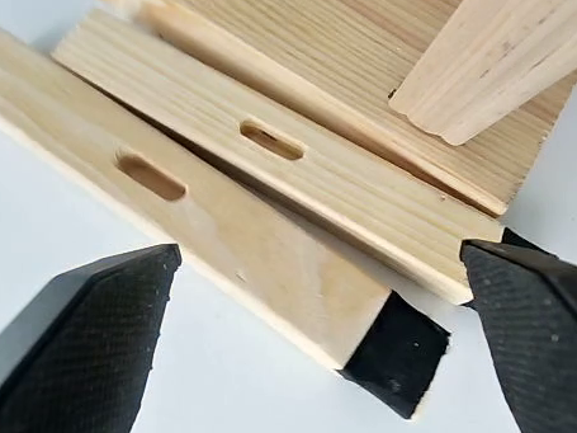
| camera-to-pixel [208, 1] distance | 0.185 m. |
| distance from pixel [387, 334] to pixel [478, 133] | 0.087 m. |
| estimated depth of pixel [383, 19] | 0.189 m. |
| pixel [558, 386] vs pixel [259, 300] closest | Pixel [558, 386]. |
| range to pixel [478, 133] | 0.152 m. |
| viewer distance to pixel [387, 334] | 0.139 m. |
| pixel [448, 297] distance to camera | 0.150 m. |
